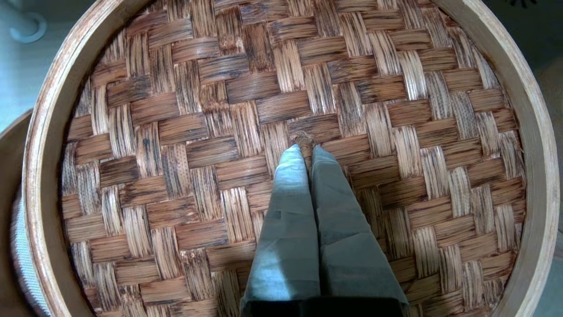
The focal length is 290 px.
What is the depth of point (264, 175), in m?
0.165
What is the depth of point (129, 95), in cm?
16.7
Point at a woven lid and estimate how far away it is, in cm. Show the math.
Pixel: (225, 74)
Edges: (63, 157), (522, 157)
Apparent size = 522 - 63 = 459 px
Physical size: about 27.7 cm
Depth = focal length * physical size / apparent size = 290 * 27.7 / 459 = 17.5 cm
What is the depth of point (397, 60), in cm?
17.3
